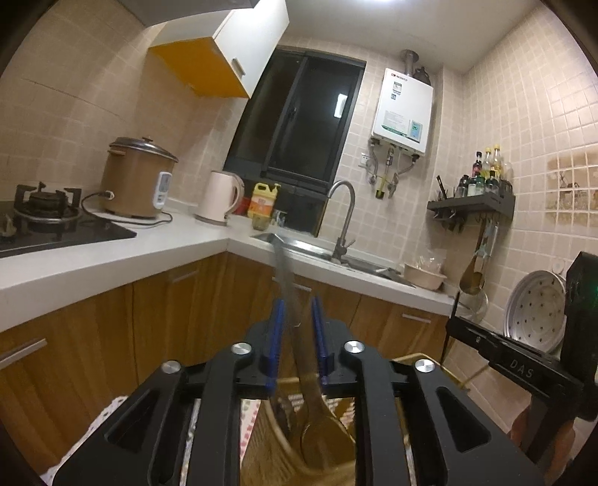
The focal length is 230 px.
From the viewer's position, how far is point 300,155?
1353 mm

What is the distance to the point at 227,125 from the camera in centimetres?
117.8

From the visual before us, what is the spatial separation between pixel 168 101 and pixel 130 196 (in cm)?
65.6

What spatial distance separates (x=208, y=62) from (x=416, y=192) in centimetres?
132.8

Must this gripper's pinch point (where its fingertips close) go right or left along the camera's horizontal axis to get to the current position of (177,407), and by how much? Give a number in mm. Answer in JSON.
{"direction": "left", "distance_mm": 38}

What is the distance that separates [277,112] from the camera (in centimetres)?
134.3

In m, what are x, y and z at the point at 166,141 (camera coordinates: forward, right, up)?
(0.957, -0.695, 0.547)

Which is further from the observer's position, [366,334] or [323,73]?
[323,73]

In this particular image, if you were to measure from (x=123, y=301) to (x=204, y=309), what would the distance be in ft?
1.47

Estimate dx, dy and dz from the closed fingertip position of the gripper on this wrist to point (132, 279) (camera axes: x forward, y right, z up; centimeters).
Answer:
(19.9, -30.0, -2.4)

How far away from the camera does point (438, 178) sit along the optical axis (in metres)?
0.95

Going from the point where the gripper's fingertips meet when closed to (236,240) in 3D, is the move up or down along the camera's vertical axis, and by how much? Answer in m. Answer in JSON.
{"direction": "up", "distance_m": 0.054}

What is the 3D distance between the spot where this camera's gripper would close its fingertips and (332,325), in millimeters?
39

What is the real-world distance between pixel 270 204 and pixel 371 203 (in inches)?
23.70

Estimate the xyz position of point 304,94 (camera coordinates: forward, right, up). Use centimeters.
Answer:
(130.7, 2.8, 102.5)

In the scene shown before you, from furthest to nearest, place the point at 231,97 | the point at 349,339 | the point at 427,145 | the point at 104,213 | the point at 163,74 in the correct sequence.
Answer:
the point at 427,145 → the point at 231,97 → the point at 163,74 → the point at 104,213 → the point at 349,339

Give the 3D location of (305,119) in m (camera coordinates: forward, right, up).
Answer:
(1.327, 0.034, 0.823)

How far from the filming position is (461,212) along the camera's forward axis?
2.886 ft

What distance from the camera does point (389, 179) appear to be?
1.24 m

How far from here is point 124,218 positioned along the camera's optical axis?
54.0 cm

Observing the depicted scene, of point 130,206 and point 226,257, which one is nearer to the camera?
point 130,206

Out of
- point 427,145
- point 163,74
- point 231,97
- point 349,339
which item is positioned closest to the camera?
point 349,339

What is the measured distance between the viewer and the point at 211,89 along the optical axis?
0.96 meters

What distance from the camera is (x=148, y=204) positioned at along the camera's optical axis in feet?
1.96

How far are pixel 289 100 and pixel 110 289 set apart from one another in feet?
4.87

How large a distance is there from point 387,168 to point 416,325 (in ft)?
2.90

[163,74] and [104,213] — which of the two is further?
[163,74]
